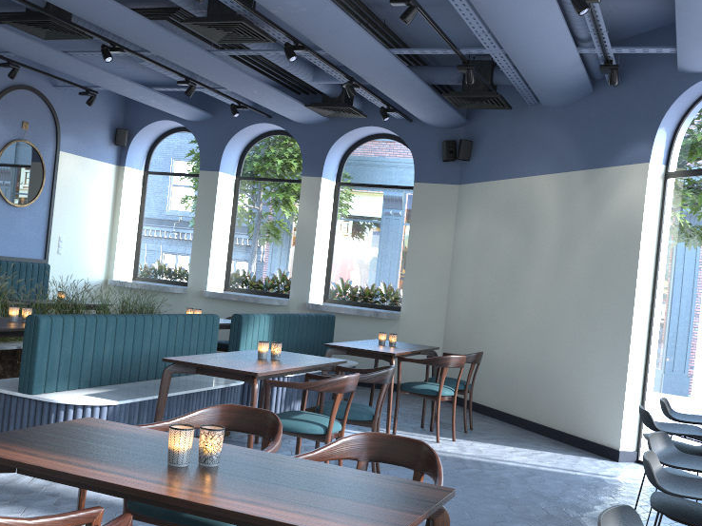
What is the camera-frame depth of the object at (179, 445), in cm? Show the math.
Edge pixels: (181, 424), (180, 466)
Physical size parallel to the image plane ≈ 13.2 cm
Size in the image = √((181 − 180)² + (466 − 424)²) = 42 px
Focal length ≈ 840 px
Depth = focal length × physical size / size in the image = 840 × 13.2 / 42 = 264.0 cm
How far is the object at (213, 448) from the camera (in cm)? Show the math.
Edge pixels: (212, 424), (208, 466)
Physical size parallel to the image plane ≈ 13.3 cm
Size in the image = √((212 − 208)² + (466 − 424)²) = 42 px
Depth = focal length × physical size / size in the image = 840 × 13.3 / 42 = 266.0 cm
